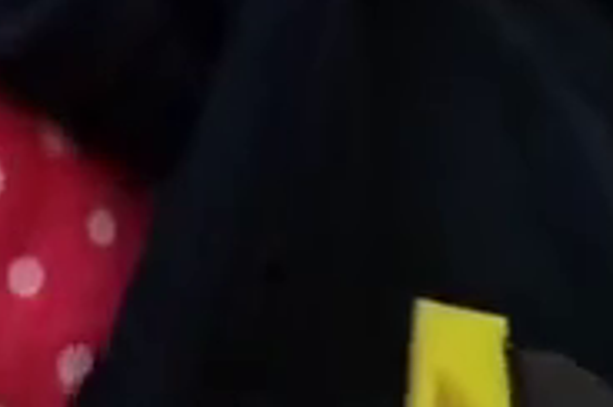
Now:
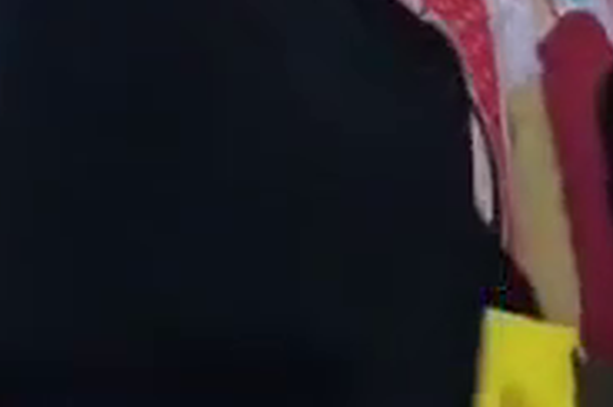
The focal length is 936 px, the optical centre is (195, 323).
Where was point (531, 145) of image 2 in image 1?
out of view
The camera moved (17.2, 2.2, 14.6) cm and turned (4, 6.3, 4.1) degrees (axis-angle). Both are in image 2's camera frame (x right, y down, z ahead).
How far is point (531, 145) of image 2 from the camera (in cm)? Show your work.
In image 1: out of view, so can't triangulate
Depth ≈ 59.9 cm
